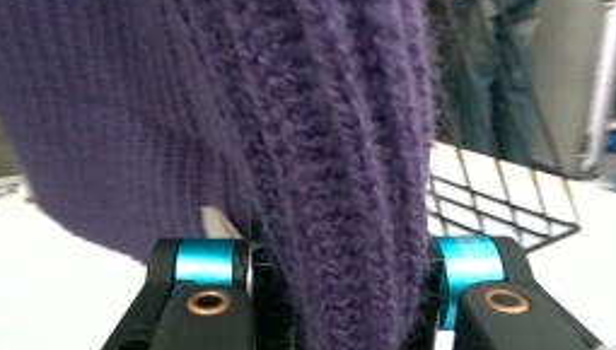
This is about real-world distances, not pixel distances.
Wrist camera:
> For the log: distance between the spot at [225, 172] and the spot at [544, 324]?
7.7 centimetres
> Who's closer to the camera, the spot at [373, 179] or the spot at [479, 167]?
the spot at [373, 179]
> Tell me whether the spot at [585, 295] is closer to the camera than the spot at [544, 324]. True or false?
false
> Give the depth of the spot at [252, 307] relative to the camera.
7.1 centimetres
